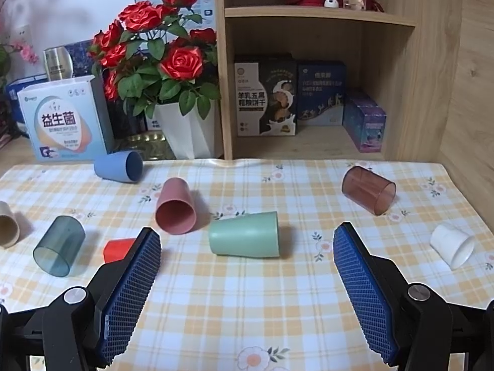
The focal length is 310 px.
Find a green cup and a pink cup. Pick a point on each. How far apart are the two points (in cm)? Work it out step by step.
Green cup: at (250, 236), depth ≈ 44.3 cm
Pink cup: at (174, 213), depth ≈ 54.3 cm
Offset in the image plane ≈ 13.4 cm
Depth offset = 54.3 - 44.3 = 10.0 cm
Total distance = √(offset in the image plane² + depth offset²) = √(13.4² + 10.0²) = 16.7 cm
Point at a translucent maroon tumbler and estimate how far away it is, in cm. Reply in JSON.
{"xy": [370, 191], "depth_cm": 53.5}
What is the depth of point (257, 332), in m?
0.352
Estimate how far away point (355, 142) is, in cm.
84.3
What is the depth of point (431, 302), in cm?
6.6
